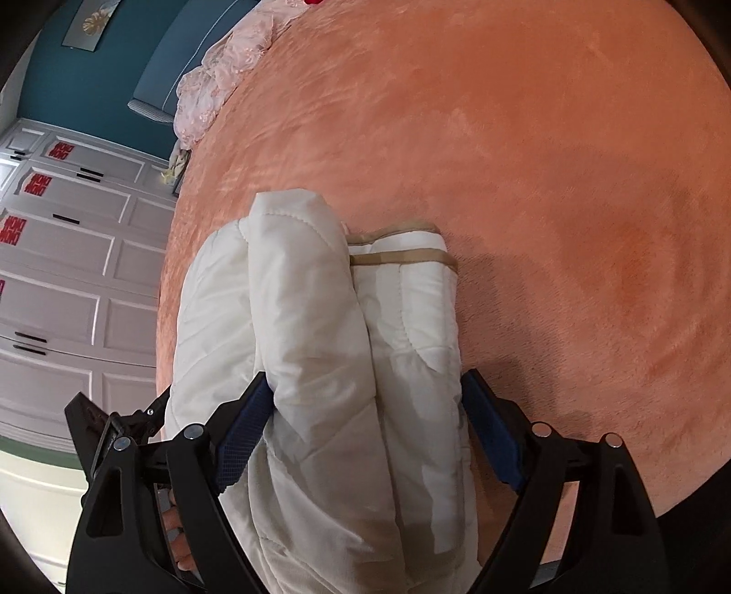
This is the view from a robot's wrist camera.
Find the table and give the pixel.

I can't see the table here.

Where in the image can you see an orange bedspread?

column 525, row 160

What depth does the camera see point column 538, row 196 at, in inches?

4.3 in

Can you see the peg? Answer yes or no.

no

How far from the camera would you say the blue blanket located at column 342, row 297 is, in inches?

I can't answer that: there isn't a blue blanket in the photo.

